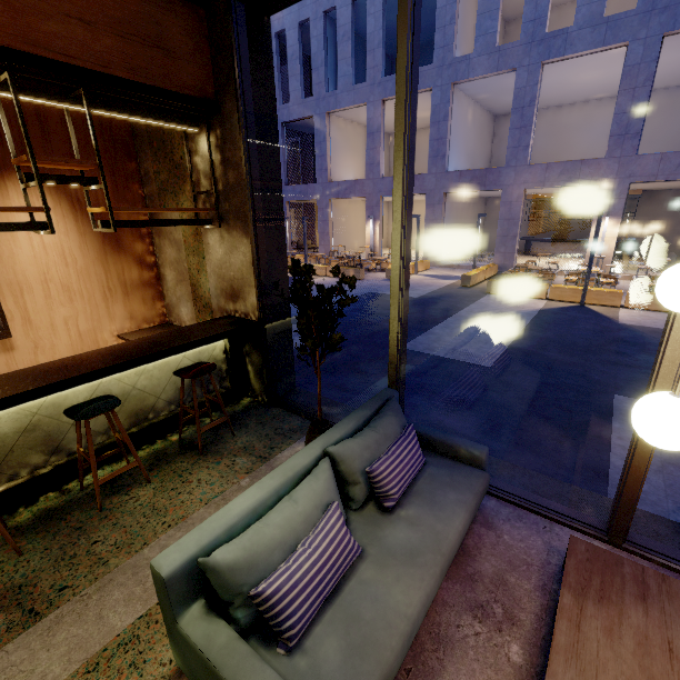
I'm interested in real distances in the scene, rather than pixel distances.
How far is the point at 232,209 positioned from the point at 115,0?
1.96 metres

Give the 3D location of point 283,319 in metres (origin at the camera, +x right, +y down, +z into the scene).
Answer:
(-0.79, -0.29, 5.04)

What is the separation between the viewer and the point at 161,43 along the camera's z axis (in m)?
3.51

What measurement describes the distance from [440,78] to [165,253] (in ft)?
61.0

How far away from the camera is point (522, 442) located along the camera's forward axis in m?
4.69

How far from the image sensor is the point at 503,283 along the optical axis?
42.6ft

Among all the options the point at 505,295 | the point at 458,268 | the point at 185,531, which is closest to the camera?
the point at 185,531

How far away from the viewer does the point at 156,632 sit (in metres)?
2.27

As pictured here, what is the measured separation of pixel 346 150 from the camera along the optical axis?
24347 millimetres

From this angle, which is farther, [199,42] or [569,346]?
[569,346]

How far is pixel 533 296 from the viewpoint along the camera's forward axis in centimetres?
1249

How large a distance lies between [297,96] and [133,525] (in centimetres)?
2653

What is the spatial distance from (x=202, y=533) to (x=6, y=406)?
83.5 inches

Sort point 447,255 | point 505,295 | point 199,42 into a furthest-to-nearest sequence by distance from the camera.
point 447,255 → point 505,295 → point 199,42

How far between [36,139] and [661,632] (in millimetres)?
7283

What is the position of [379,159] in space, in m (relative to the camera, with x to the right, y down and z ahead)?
(2.34, -10.60, 20.88)

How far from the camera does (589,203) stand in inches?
858

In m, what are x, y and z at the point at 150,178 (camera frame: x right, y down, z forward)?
(-2.79, -2.38, 5.28)

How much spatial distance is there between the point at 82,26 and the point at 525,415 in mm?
6641

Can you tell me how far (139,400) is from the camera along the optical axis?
4127 millimetres

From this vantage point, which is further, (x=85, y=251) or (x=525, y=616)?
(x=85, y=251)

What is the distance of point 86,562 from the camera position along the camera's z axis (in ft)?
9.04

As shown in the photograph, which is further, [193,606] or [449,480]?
[449,480]
